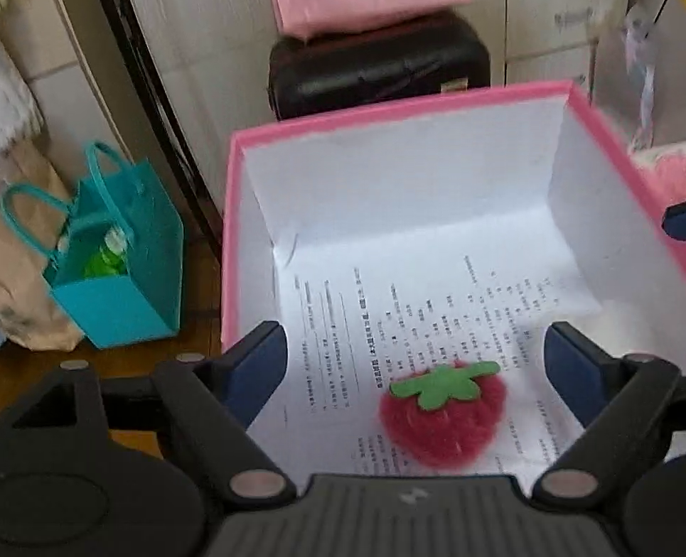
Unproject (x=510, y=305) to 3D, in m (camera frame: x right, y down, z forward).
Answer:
(0.103, 0.018, 0.319)

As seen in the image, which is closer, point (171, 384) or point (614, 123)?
point (171, 384)

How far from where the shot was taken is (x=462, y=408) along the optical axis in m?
0.247

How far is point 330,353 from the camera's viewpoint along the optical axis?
0.318 m

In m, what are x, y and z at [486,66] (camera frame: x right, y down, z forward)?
(0.230, -0.343, 0.789)

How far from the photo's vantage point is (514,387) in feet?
0.934

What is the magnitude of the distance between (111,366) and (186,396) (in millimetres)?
1161

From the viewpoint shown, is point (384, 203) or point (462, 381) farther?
point (384, 203)

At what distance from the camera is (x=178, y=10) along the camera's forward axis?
798 millimetres

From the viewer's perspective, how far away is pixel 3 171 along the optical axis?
85.0 centimetres

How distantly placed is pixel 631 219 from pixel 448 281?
12.7cm

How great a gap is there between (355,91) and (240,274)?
23.33 inches

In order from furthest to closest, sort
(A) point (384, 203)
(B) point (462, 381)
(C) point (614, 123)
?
(C) point (614, 123) > (A) point (384, 203) > (B) point (462, 381)

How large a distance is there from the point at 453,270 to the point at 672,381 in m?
0.255

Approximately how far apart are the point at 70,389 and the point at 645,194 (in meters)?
0.251

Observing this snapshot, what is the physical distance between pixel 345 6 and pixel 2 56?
2.268 feet

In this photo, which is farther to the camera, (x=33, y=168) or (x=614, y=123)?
(x=614, y=123)

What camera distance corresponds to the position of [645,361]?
10.0cm

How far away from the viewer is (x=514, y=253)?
0.342 metres

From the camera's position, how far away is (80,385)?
0.092m

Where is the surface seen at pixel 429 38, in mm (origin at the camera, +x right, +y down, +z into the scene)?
(131, -376, 767)

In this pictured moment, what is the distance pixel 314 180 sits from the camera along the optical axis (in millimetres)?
317

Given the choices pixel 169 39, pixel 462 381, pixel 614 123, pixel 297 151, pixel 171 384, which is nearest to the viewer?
pixel 171 384
